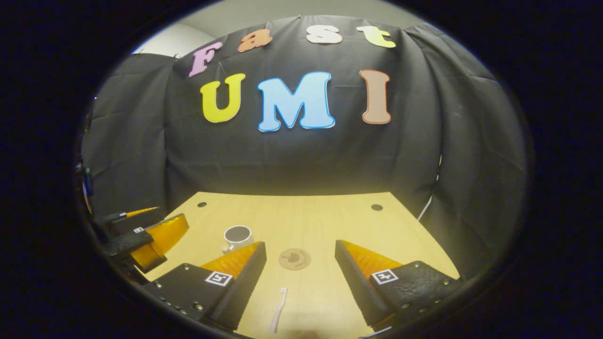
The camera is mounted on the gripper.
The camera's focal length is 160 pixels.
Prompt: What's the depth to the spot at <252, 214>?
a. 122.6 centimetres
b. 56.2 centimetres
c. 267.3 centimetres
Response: b

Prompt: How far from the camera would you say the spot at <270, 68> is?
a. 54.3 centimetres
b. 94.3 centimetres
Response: a

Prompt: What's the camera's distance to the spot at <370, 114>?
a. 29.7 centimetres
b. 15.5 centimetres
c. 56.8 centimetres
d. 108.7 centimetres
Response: c

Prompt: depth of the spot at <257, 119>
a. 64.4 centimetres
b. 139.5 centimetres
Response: a

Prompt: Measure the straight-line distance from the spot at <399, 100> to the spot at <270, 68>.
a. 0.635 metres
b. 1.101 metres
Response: a

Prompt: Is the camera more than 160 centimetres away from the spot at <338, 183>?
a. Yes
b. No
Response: b

